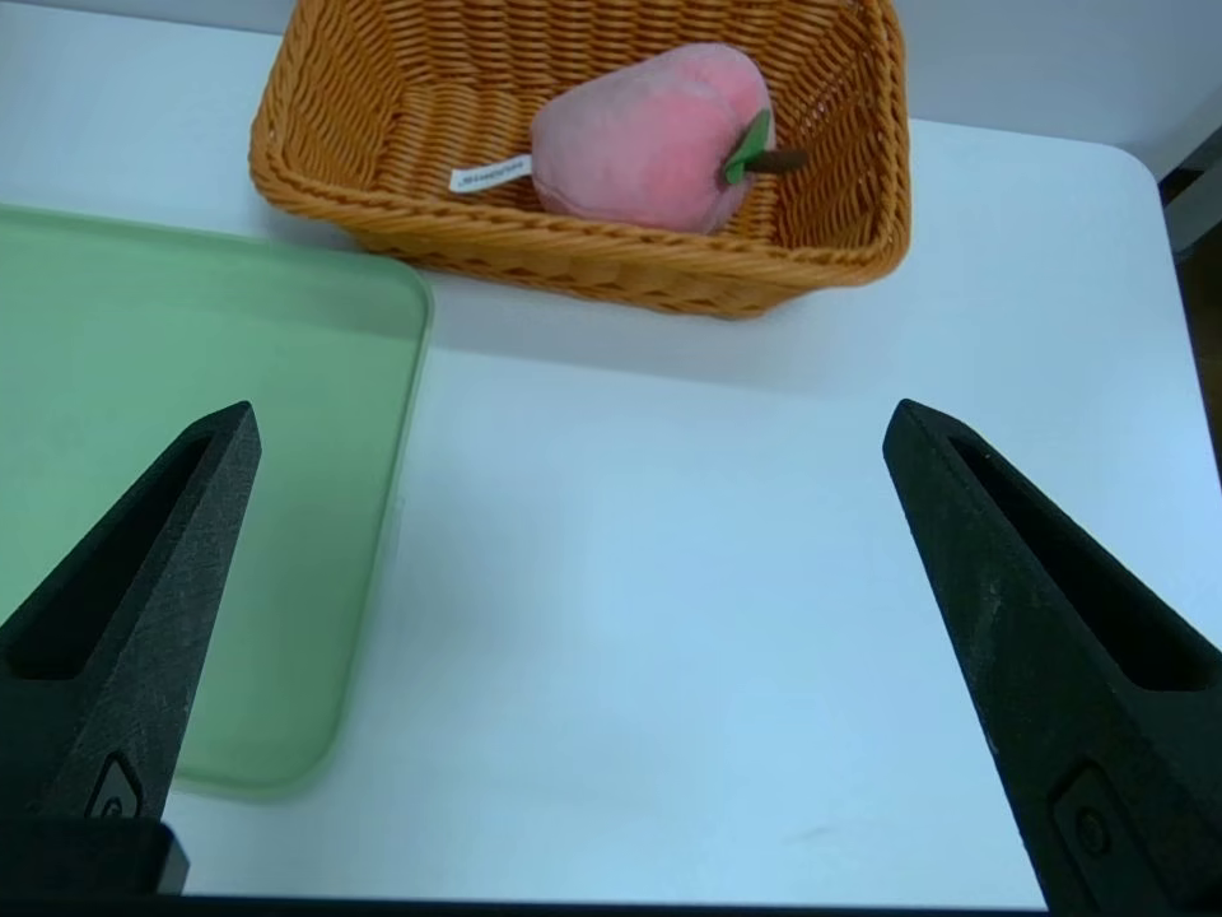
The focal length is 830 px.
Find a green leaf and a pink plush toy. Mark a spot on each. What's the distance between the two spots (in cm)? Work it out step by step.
Green leaf: at (754, 144), depth: about 37.3 cm
Pink plush toy: at (635, 138), depth: about 36.6 cm
Gap across the image: about 5.5 cm
Depth gap = 37.3 - 36.6 = 0.7 cm
Distance = sqrt(gap across the image^2 + depth gap^2) = sqrt(5.5^2 + 0.7^2) = 5.5 cm
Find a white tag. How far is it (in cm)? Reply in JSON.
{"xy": [471, 180], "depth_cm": 45.3}
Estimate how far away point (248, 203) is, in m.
0.467
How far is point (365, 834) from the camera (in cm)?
33.6
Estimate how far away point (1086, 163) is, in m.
0.495
